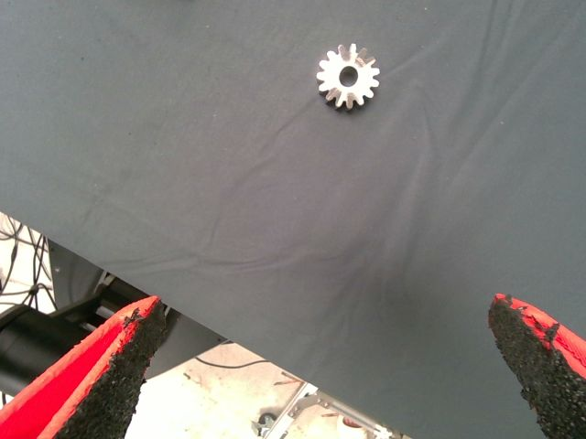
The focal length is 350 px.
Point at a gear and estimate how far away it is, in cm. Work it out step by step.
Position in the image: (346, 77)
Endpoints: (326, 52), (367, 97)
Apparent size = √((367 - 326)² + (97 - 52)²) = 61 px
Physical size ≈ 5.1 cm
Depth = focal length × physical size / apparent size = 350 × 5.1 / 61 = 29.3 cm
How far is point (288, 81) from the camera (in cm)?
32.0
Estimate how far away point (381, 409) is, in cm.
39.4
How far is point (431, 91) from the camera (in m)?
0.319
